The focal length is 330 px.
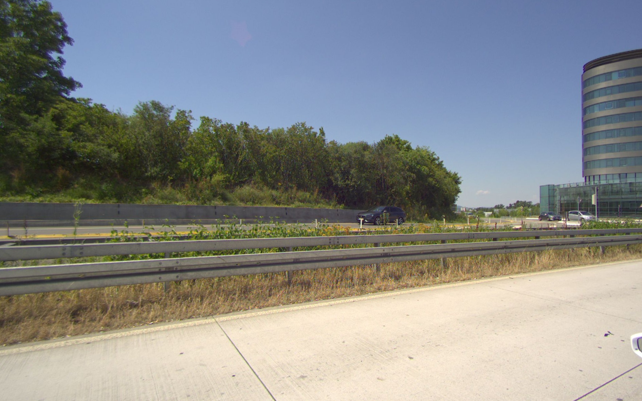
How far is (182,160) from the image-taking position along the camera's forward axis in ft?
70.5

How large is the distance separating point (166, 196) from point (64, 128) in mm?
6746

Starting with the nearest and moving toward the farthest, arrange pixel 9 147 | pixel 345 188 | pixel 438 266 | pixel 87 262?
pixel 87 262 < pixel 438 266 < pixel 9 147 < pixel 345 188

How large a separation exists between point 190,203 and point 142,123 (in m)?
6.78

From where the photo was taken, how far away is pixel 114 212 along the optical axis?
17522 mm

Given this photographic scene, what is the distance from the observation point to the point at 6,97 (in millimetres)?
18118

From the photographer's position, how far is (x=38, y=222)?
51.4 ft

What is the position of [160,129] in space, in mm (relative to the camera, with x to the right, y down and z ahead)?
(-10728, -4571, 22404)

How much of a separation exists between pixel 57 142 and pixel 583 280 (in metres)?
23.3

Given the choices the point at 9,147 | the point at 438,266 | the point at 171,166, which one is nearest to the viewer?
the point at 438,266

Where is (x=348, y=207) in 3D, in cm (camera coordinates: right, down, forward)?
(233, 56, 2822)

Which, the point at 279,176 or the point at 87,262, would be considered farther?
the point at 279,176

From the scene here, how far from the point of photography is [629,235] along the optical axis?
1236 cm

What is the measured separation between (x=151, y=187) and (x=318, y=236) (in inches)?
675

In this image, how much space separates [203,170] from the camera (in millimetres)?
21998

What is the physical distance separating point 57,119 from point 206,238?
19.5m

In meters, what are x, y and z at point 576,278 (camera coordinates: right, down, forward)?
(5.54, 1.62, 7.18)

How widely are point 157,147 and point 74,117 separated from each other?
4.54m

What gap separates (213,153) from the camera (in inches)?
925

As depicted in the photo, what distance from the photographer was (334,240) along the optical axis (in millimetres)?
6336

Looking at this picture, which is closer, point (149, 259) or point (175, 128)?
point (149, 259)

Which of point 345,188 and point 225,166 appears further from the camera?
point 345,188

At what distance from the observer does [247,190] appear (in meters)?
23.2
